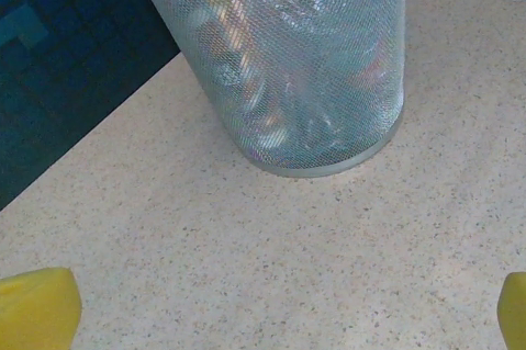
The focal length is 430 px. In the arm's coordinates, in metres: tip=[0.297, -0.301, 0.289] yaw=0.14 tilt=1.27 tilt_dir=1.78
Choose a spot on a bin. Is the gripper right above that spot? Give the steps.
Bin: pixel (286, 23)
Where the gripper would land: below the picture
Gap right in the picture ~ -0.018 m
Gap up in the picture ~ 0.239 m
Picture right, in the arm's axes = (cos(yaw), sin(yaw)) = (cos(0.14), sin(0.14)) = (0.990, 0.140)
Picture up, in the arm's axes = (-sin(yaw), cos(yaw)) = (-0.140, 0.990)
Move = gap right * picture right + gap up * picture up = -0.018 * (0.990, 0.140) + 0.239 * (-0.140, 0.990) = (-0.051, 0.234) m
Goal = tip + move = (0.297, -0.301) + (-0.051, 0.234) = (0.246, -0.067) m
Length of the move = sqrt((-0.051)**2 + 0.234**2) = 0.239 m
Lined up (within 0.02 m)? 0.239 >= 0.02, so no
